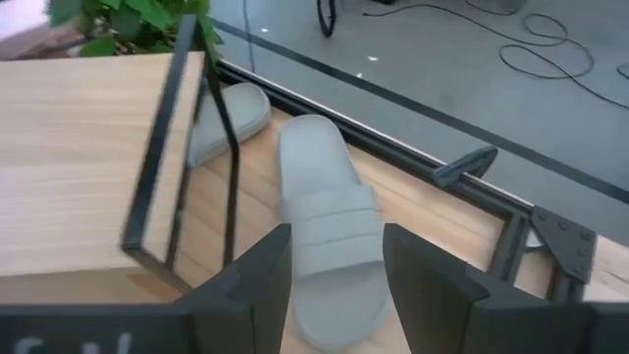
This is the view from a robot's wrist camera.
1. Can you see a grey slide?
yes
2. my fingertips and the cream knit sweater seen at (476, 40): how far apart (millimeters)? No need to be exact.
not in view
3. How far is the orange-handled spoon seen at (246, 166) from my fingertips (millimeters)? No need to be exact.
can't see any orange-handled spoon
